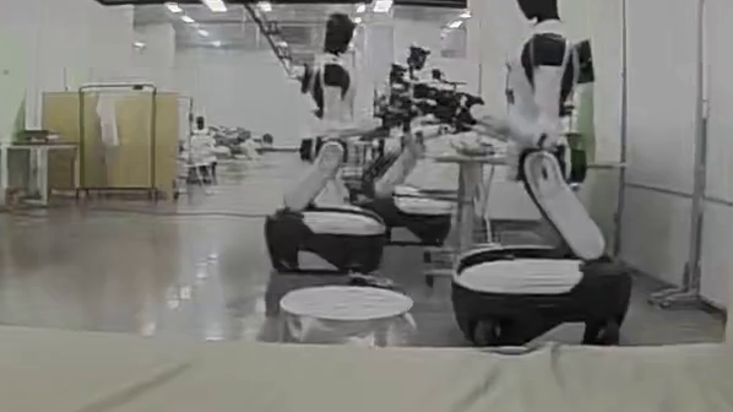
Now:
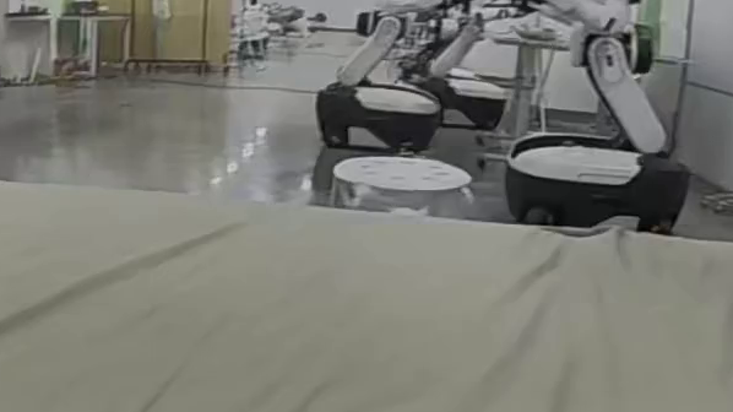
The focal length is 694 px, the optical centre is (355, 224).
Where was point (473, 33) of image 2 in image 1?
[414, 152]
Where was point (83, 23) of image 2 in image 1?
[34, 152]
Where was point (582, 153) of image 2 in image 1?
[524, 265]
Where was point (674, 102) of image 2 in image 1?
[614, 204]
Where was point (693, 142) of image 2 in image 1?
[635, 241]
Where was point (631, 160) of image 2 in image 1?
[573, 267]
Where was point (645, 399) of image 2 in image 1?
out of view
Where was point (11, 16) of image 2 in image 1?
out of view
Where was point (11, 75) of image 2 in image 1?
out of view
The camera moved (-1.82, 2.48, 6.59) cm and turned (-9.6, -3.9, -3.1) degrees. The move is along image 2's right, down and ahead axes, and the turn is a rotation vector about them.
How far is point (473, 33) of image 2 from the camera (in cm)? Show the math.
Match in image 1: (414, 152)
Lens distortion: small
Corrected for the turn = (414, 152) rotated by (9.6, 3.9, 3.1) degrees = (472, 35)
Disparity in y = 35 - 33 = 2 px, too small to triangulate
Estimated depth: about 487.3 cm
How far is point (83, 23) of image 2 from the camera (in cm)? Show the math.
Match in image 1: (34, 152)
Lens distortion: too large to triangulate
Estimated depth: about 727.7 cm
